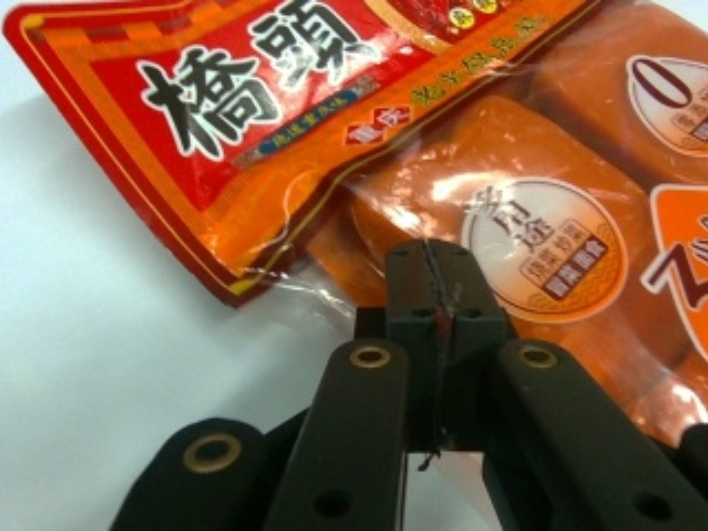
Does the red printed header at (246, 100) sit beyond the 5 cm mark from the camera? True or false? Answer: True.
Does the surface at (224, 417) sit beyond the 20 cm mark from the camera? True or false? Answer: False.
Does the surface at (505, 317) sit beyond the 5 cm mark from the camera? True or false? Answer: True.
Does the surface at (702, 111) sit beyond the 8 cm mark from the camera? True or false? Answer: True.
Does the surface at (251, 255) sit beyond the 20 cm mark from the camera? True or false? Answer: False.
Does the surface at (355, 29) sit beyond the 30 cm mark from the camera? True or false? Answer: False.
